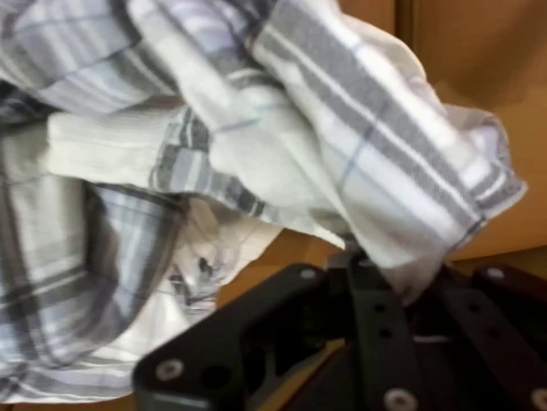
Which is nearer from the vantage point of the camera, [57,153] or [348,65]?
[348,65]

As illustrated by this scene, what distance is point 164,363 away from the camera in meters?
0.09

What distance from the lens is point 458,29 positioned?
36.1 cm

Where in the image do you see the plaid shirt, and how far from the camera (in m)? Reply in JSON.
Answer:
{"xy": [18, 274], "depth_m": 0.203}

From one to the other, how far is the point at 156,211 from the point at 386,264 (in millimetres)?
142

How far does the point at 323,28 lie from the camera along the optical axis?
0.12 meters

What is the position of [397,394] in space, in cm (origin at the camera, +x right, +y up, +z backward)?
(2.1, -3.2, -6.9)

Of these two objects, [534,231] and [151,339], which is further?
[534,231]

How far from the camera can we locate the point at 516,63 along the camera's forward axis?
383 mm

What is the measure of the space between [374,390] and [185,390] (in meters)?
0.04

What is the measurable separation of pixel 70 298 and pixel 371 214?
15.9 cm

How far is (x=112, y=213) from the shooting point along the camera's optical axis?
8.81 inches

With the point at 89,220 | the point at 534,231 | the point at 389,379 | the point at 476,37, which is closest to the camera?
the point at 389,379

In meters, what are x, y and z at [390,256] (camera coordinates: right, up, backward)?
(0.034, -0.015, -0.119)

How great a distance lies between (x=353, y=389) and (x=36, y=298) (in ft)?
0.58

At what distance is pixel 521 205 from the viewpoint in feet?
1.65

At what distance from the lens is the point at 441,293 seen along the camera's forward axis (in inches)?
4.15

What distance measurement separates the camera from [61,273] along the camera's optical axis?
0.680ft
